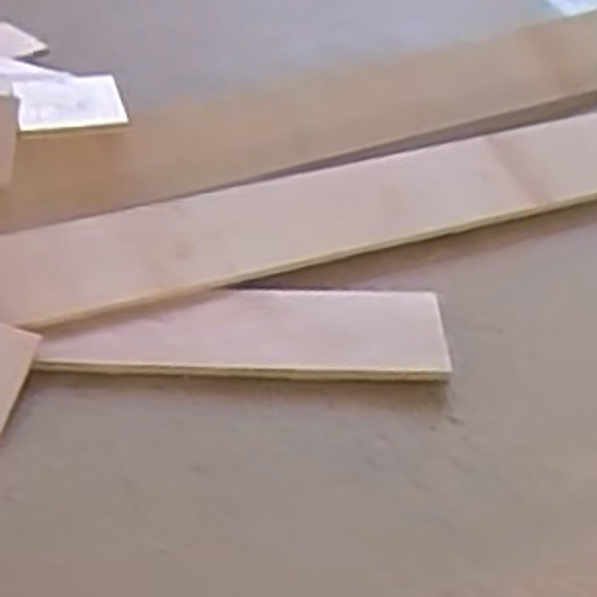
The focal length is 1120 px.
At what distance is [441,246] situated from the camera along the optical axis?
100.5 centimetres

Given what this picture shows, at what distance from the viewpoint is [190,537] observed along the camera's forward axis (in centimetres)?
74.6

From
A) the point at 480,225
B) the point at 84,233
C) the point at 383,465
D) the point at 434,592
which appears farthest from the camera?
the point at 480,225

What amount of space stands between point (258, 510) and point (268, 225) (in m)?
0.291

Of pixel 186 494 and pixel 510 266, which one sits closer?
pixel 186 494

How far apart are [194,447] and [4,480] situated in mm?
138

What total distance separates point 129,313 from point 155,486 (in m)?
0.177

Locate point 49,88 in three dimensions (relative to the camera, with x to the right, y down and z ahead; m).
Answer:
(-0.235, -0.199, 1.062)

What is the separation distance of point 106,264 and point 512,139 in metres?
0.404

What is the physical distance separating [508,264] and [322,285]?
169 mm

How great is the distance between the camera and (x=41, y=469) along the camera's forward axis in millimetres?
782

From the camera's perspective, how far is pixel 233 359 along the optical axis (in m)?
0.876

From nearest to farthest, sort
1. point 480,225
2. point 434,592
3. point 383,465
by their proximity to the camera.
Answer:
point 434,592 → point 383,465 → point 480,225

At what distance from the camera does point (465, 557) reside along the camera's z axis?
76.7cm

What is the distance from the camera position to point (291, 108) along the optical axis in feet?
3.495

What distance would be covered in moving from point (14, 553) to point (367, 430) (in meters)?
0.276

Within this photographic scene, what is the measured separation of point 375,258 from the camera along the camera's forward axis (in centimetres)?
98.7

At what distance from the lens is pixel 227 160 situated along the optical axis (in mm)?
1049

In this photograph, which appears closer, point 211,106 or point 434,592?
point 434,592

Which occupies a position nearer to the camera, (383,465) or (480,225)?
(383,465)

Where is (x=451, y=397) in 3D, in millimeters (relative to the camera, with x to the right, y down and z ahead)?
(116, 76, 874)

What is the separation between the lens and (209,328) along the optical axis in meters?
0.900

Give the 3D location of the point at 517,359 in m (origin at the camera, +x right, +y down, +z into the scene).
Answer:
(0.172, 0.050, 0.918)
